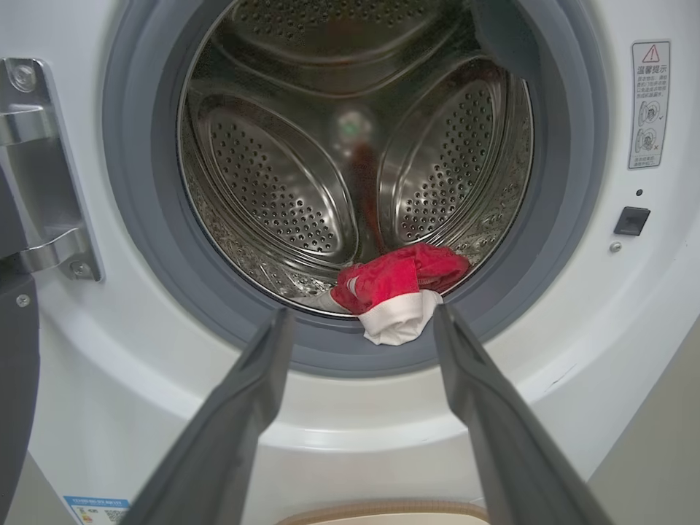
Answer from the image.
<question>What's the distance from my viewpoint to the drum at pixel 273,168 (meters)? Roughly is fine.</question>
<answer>The camera is separated from the drum at pixel 273,168 by 0.61 meters.</answer>
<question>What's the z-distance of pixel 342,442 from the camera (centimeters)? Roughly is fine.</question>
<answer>In camera coordinates, pixel 342,442 has a depth of 34 centimeters.</answer>
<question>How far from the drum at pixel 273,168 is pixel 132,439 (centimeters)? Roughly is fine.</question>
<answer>The distance separating pixel 132,439 and the drum at pixel 273,168 is roughly 43 centimeters.</answer>
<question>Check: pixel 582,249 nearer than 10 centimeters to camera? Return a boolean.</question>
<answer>false</answer>
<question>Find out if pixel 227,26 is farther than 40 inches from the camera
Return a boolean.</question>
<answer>false</answer>
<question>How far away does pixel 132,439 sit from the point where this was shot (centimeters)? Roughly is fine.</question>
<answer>Measured from the camera, pixel 132,439 is 32 centimeters away.</answer>
